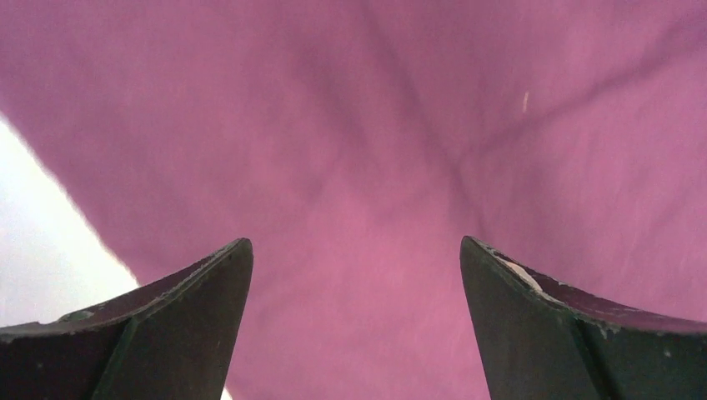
Find the left/right offset of the purple cloth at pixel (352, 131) relative to the tips of the gripper. -> Best guess: 0.2cm left.
